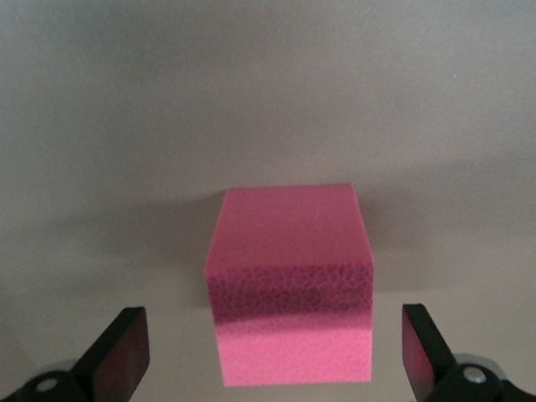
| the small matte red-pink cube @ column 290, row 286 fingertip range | 2.0 cm |
